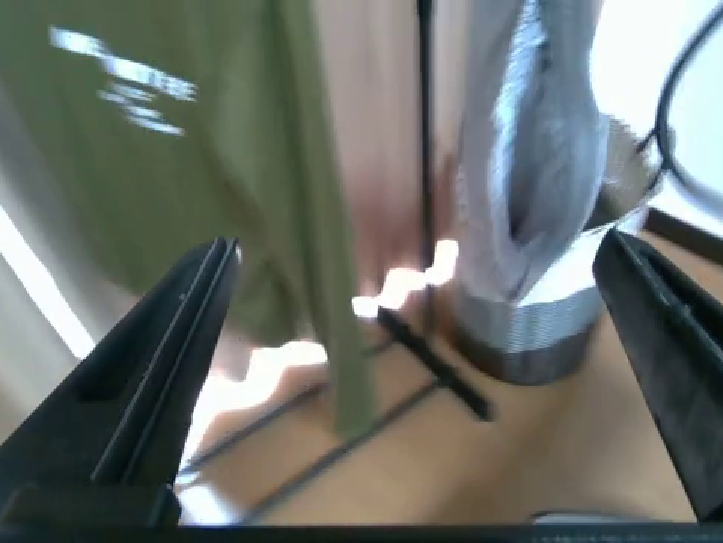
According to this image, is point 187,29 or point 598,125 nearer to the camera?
point 187,29

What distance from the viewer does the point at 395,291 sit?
1.193 m

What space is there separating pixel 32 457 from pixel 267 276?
48.3 cm

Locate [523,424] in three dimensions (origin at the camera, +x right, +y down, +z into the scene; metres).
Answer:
(0.313, 0.296, 0.947)

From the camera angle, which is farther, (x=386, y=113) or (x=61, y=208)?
(x=386, y=113)

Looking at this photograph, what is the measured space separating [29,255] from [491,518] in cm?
80.5

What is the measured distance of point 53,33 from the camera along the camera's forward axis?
448mm

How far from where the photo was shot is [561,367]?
3.140 feet

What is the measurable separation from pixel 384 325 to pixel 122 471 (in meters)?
1.050

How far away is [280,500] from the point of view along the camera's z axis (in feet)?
2.855

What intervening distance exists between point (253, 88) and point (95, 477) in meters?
0.325

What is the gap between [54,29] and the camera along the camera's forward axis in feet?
1.456

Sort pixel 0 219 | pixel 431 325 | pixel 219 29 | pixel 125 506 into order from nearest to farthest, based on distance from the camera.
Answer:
1. pixel 125 506
2. pixel 219 29
3. pixel 0 219
4. pixel 431 325

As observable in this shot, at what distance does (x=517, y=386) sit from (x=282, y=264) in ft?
2.299

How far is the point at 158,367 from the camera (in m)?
0.110

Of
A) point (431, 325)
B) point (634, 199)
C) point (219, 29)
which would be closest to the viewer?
point (219, 29)

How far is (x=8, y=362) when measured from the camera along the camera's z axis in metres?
0.748

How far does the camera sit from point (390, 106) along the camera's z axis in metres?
0.907

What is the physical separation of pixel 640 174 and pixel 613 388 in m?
0.453

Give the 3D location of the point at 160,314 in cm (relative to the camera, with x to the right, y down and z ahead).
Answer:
(-5.0, 1.1, 12.4)

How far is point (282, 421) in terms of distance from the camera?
97.9 centimetres

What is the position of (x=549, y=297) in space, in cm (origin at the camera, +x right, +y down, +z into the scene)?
(29.2, 4.1, 76.2)

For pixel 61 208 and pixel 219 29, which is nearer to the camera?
pixel 219 29
